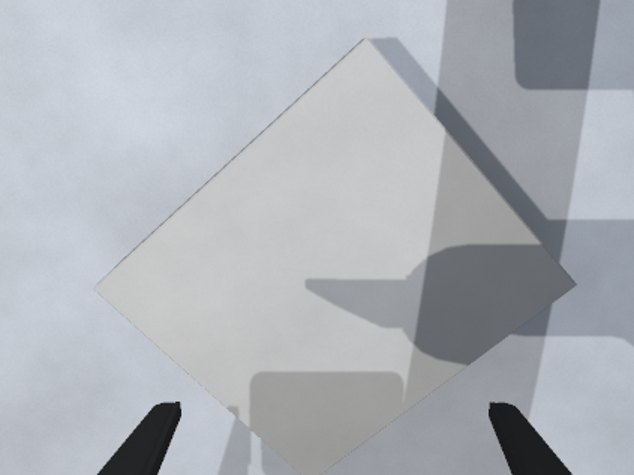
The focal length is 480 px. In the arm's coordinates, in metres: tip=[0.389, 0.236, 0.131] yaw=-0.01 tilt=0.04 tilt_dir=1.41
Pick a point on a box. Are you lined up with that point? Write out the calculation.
Box: pixel (336, 267)
Spot straight below the gripper: (333, 276)
Offset right in the image ≈ 0.001 m
Offset up in the image ≈ 0.004 m
Image right, in the arm's axes = (cos(yaw), sin(yaw)) = (cos(-0.01), sin(-0.01)) = (1.000, -0.010)
Image up, in the arm's axes = (-sin(yaw), cos(yaw)) = (0.010, 1.000)
Move = offset right × image right + offset up × image up = 0.001 × (1.000, -0.010) + 0.004 × (0.010, 1.000) = (0.001, 0.004) m
New position = tip + move = (0.389, 0.236) + (0.001, 0.004) = (0.390, 0.240) m
Length of the move = √(0.001² + 0.004²) = 0.004 m
Lined up (within 0.02 m)? 0.004 < 0.02, so yes
